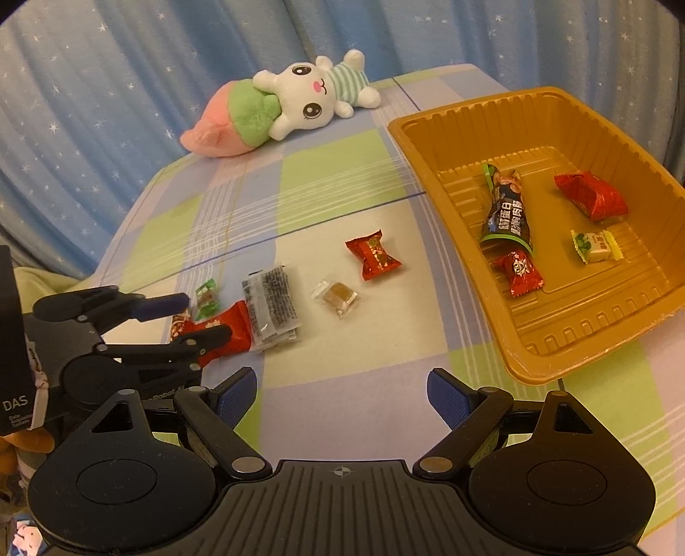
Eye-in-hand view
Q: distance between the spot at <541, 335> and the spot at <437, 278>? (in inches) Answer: 3.8 inches.
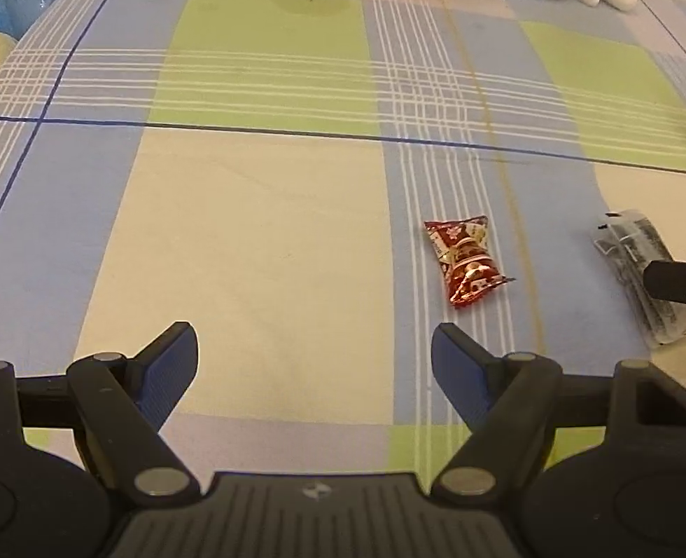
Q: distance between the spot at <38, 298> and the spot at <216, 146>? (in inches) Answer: 5.4 inches.
